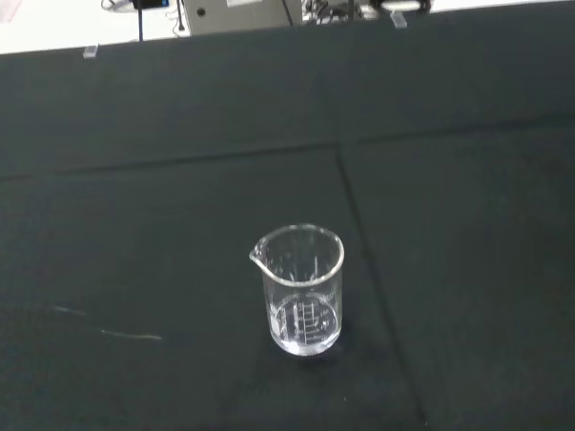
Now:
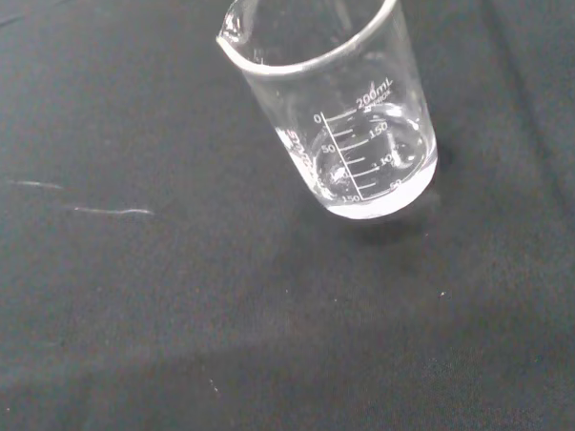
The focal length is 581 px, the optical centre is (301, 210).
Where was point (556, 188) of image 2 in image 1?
[398, 348]
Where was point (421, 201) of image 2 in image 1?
[333, 349]
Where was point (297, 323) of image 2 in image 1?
[265, 411]
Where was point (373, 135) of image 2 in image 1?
[319, 313]
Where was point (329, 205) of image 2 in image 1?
[284, 346]
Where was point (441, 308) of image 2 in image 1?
[343, 406]
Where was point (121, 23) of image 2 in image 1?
[123, 200]
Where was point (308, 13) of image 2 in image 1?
[291, 247]
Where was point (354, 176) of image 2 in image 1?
[304, 331]
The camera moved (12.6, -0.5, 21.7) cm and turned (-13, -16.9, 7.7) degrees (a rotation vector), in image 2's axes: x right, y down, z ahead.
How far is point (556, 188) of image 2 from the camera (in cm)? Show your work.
Same point in image 1: (398, 348)
Lens distortion: small
With the camera's turn undone = (398, 348) rotated by (13, 16.9, -7.7) degrees = (595, 193)
Shift in x = 595 - 556 = 39 px
Pixels from centre = 595 - 301 = 294 px
Depth = (focal length · move right - pixels from centre · move ahead) / shift = (581 · 12.6 - 294 · 21.7) / 39 = (7320.6 - 6379.8) / 39 = 940.8 / 39 = 24.1 cm
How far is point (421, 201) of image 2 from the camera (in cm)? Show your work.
Same point in image 1: (333, 349)
Lens distortion: small
With the camera's turn undone = (333, 349) rotated by (13, 16.9, -7.7) degrees = (520, 201)
Shift in x = 520 - 421 = 99 px
Pixels from centre = 520 - 301 = 219 px
Depth = (focal length · move right - pixels from centre · move ahead) / shift = (581 · 12.6 - 219 · 21.7) / 99 = (7320.6 - 4752.3) / 99 = 2568.3 / 99 = 25.9 cm
